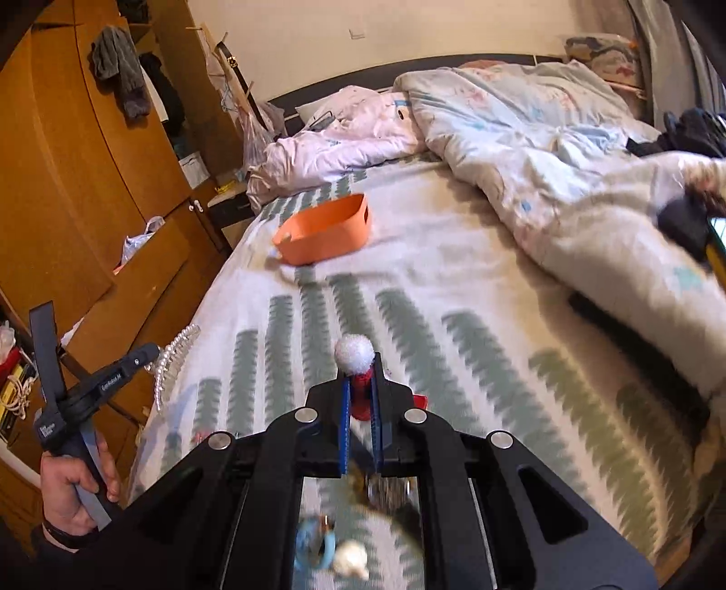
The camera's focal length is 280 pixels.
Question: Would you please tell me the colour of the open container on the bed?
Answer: The open container is orange.

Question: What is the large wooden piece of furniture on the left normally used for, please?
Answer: Storing clothes

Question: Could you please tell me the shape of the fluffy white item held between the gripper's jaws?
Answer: It is round, like a small ball.

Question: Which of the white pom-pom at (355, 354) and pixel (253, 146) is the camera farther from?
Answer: pixel (253, 146)

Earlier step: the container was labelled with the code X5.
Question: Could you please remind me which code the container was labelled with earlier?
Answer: The container was labelled with the code X5.

